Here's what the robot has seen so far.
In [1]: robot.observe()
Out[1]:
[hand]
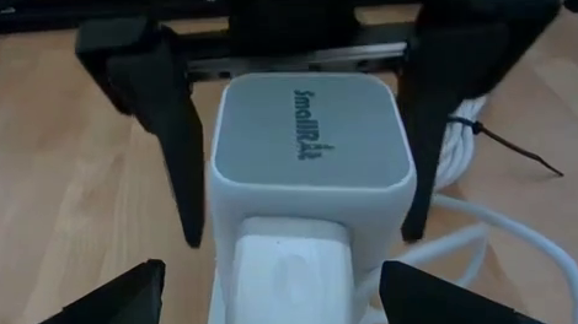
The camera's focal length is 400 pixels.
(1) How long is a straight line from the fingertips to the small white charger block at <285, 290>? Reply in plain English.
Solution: The fingertips are 0.008m from the small white charger block at <285, 290>.
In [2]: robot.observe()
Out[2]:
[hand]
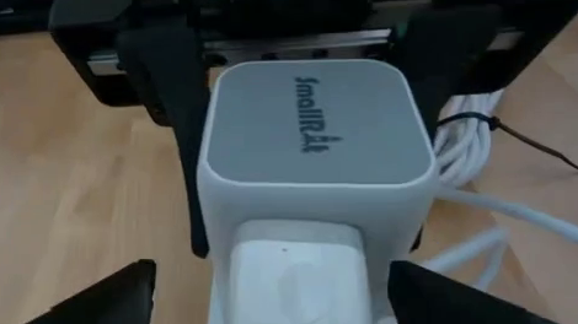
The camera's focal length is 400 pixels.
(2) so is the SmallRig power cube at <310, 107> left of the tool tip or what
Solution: no
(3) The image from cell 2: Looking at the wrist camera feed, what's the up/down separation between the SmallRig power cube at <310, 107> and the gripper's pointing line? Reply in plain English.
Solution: It's 0.044m up.
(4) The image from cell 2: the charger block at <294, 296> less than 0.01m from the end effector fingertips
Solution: no
